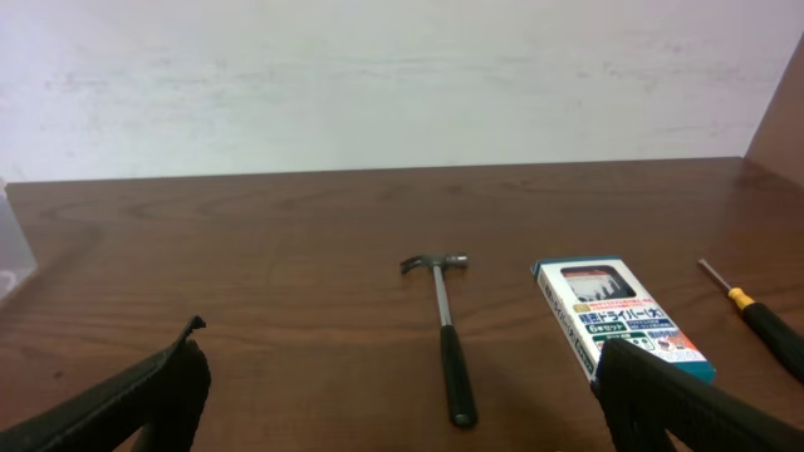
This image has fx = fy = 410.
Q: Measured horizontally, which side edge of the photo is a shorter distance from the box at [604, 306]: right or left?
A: right
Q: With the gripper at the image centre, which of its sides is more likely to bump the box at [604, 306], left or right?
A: right
